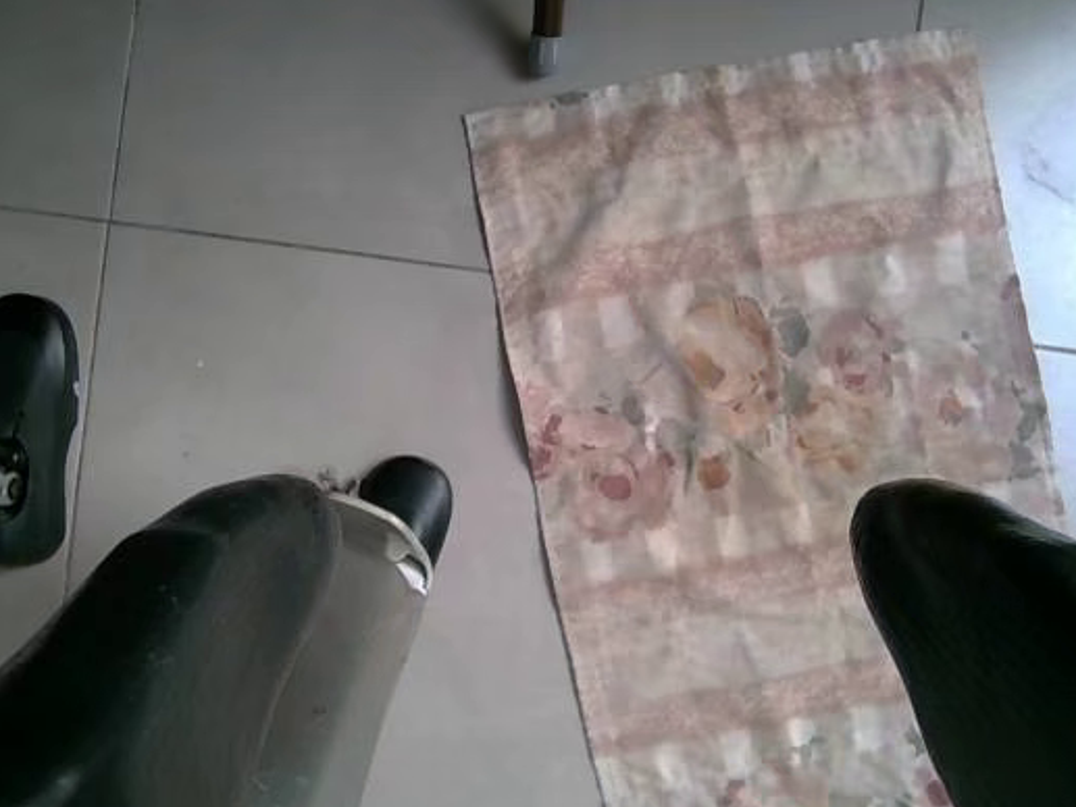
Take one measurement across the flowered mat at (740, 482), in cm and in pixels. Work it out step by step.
True size ≈ 40.2 cm
Opposite edges: (539, 523), (1047, 420)
Size in the image = √((1047 − 539)² + (523 − 420)²) = 518 px
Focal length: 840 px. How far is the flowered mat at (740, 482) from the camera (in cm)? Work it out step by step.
Depth = focal length × true size ÷ size in the image = 840 × 40.2 ÷ 518 = 65.2 cm
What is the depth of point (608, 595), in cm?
63.5
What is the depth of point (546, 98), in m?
0.628
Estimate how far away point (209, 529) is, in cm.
7.7
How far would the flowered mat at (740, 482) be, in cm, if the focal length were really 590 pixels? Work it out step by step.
Depth = focal length × true size ÷ size in the image = 590 × 40.2 ÷ 518 = 45.8 cm
